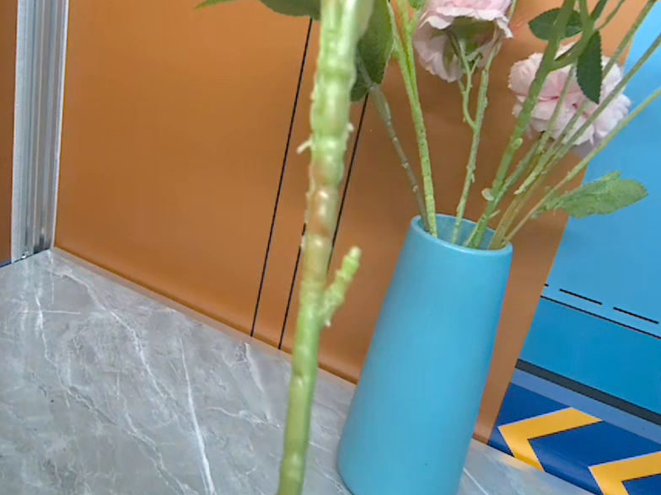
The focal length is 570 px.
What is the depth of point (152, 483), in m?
0.435
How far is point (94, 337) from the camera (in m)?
0.592
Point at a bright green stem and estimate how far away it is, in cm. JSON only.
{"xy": [340, 31], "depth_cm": 10.6}
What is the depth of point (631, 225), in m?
0.487
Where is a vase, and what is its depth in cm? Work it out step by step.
Position in the image: (418, 396)
Endpoints: (368, 353), (484, 386)
Size in the image = √((484 - 368)² + (386 - 353)²) = 121 px
Actual size ≈ 8.4 cm
Depth = focal length × actual size / size in the image = 570 × 8.4 / 121 = 39.6 cm
